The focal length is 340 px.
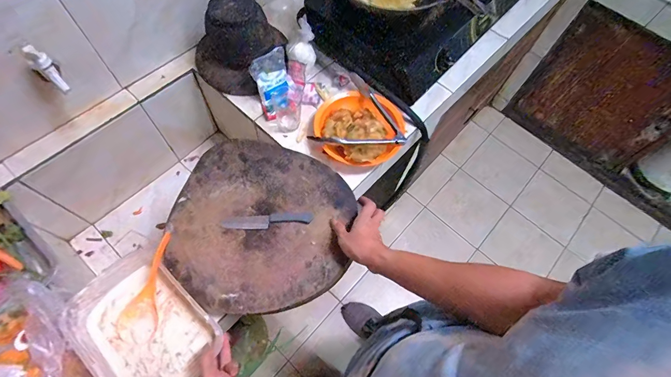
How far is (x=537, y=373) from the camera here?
242 millimetres

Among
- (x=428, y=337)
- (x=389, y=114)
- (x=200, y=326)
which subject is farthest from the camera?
(x=389, y=114)

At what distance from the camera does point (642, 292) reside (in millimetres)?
246

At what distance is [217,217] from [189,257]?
3.51 inches

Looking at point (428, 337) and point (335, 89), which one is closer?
point (428, 337)

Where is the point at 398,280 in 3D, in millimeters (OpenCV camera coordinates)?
(102, 148, 543)

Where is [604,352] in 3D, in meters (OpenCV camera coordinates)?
(0.177, 0.108, 0.223)

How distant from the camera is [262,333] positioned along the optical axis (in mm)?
1187

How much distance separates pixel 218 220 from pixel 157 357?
250 mm

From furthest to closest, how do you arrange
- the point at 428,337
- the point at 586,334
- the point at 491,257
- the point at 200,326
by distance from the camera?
1. the point at 491,257
2. the point at 200,326
3. the point at 428,337
4. the point at 586,334

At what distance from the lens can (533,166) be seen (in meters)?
1.65

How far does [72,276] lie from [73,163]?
0.954 ft

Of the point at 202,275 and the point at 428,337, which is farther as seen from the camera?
the point at 202,275

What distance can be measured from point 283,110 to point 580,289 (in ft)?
2.26

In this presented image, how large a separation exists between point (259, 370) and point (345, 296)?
41.3 cm

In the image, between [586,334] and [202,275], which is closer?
[586,334]

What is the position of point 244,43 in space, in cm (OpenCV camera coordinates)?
(-21.9, -34.7, 81.1)

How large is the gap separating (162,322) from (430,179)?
1285mm

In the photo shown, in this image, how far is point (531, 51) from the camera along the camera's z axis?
4.725 ft

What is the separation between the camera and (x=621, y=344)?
222 millimetres

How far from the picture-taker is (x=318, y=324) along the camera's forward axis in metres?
1.33

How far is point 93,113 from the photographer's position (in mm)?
805

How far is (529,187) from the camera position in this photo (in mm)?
1621
